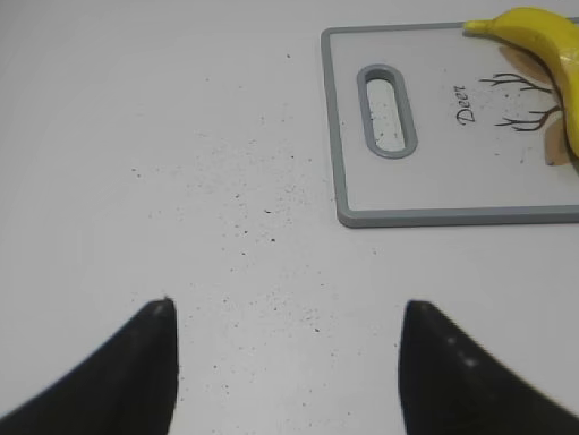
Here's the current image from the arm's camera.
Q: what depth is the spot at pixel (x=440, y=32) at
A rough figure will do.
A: I'd estimate 53 cm.
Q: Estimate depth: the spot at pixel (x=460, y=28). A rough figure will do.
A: It's about 53 cm away.
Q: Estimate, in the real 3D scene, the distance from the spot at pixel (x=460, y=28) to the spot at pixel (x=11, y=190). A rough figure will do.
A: roughly 42 cm
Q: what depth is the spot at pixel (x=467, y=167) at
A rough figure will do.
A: Around 43 cm.
